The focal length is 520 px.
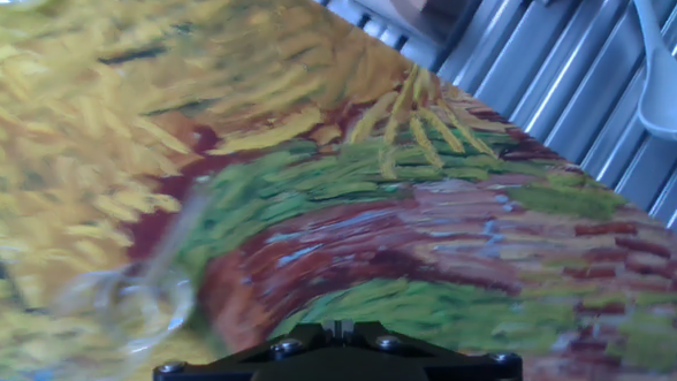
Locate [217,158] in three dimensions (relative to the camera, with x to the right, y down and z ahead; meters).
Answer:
(-0.109, -0.029, 0.471)

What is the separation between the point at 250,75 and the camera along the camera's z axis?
471 mm

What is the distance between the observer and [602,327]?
0.47 metres

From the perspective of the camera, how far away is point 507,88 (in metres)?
0.47

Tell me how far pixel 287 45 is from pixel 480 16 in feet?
0.58

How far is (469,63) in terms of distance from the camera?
47.3 centimetres

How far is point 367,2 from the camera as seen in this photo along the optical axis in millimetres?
460

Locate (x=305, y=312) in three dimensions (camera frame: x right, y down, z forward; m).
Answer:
(-0.029, 0.110, 0.469)

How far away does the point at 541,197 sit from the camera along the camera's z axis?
1.542 ft

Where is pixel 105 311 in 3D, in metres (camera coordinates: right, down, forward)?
(-0.207, 0.107, 0.469)

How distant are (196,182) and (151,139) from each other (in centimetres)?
5.5

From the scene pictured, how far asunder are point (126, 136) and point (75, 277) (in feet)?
0.44

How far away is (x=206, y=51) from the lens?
472 millimetres

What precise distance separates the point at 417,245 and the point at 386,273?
0.123 feet

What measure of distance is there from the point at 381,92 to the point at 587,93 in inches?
7.43

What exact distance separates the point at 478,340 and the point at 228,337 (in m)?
0.22

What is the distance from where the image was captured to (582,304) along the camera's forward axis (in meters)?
0.47

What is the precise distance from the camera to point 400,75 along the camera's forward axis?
18.55 inches
